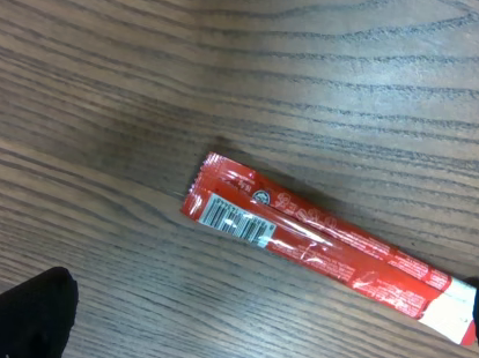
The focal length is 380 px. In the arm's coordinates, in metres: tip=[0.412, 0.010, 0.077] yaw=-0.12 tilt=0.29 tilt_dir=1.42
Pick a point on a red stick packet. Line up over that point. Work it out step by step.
Red stick packet: pixel (220, 206)
Spot straight below the gripper: (266, 205)
Error right in the picture ≈ -0.020 m
Error up in the picture ≈ 0.000 m
Picture right, in the arm's axes = (cos(yaw), sin(yaw)) = (cos(-0.12), sin(-0.12)) = (0.993, -0.120)
Picture up, in the arm's axes = (-sin(yaw), cos(yaw)) = (0.120, 0.993)
Move = error right × picture right + error up × picture up = -0.020 × (0.993, -0.120) + 0.000 × (0.120, 0.993) = (-0.020, 0.002) m
New position = tip + move = (0.412, 0.010) + (-0.020, 0.002) = (0.392, 0.012) m
Length of the move = √((-0.020)² + 0.002²) = 0.02010 m
Lined up already (within 0.02 m)? 0.02010 ≥ 0.02, so no
